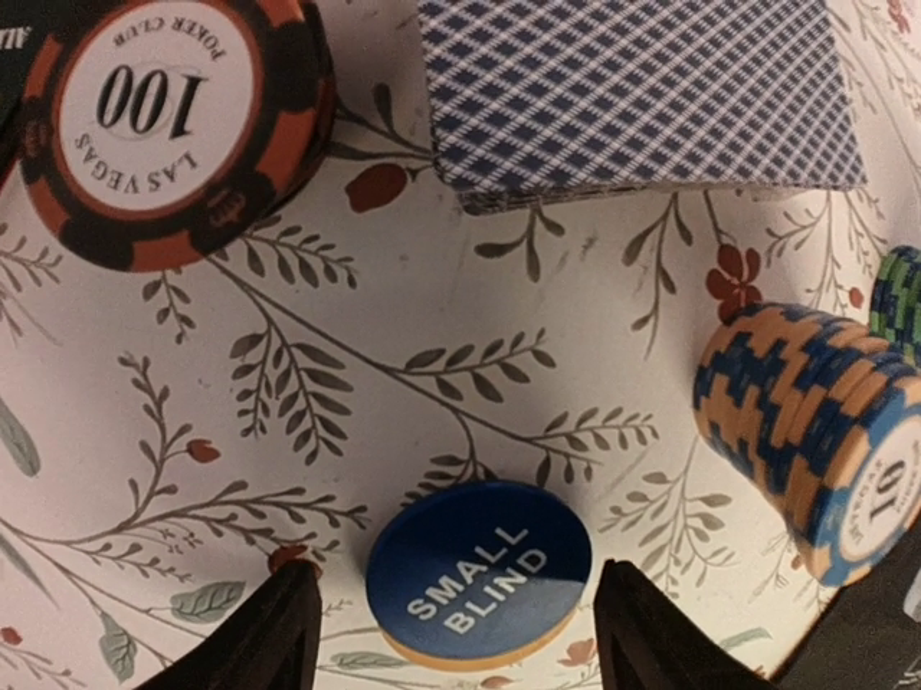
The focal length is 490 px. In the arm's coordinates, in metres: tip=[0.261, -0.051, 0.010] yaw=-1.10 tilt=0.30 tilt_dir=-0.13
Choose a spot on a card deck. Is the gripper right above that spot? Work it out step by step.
Card deck: at (633, 85)
Where the gripper would land: (458, 586)
Gap right in the picture ≈ 0.023 m
Gap up in the picture ≈ 0.092 m
Picture right, in the arm's axes = (cos(yaw), sin(yaw)) = (cos(-1.10), sin(-1.10)) = (0.454, -0.891)
Picture up, in the arm's axes = (-sin(yaw), cos(yaw)) = (0.891, 0.454)
Move = gap right · picture right + gap up · picture up = 0.023 · (0.454, -0.891) + 0.092 · (0.891, 0.454) = (0.092, 0.021) m
New position = tip + move = (0.261, -0.051) + (0.092, 0.021) = (0.353, -0.030) m
Length of the move = √(0.092² + 0.021²) = 0.094 m
Lined up (within 0.02 m)? 0.094 ≥ 0.02, so no
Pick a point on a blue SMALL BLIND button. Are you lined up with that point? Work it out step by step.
Blue SMALL BLIND button: at (478, 572)
Where the gripper would land: (458, 586)
Gap right in the picture ≈ 0.005 m
Gap up in the picture ≈ 0.004 m
Picture right, in the arm's axes = (cos(yaw), sin(yaw)) = (cos(-1.10), sin(-1.10)) = (0.454, -0.891)
Picture up, in the arm's axes = (-sin(yaw), cos(yaw)) = (0.891, 0.454)
Move = gap right · picture right + gap up · picture up = 0.005 · (0.454, -0.891) + 0.004 · (0.891, 0.454) = (0.006, -0.003) m
New position = tip + move = (0.261, -0.051) + (0.006, -0.003) = (0.267, -0.054) m
Length of the move = √(0.006² + (-0.003)²) = 0.007 m
Lined up (within 0.02 m)? 0.007 < 0.02, so yes
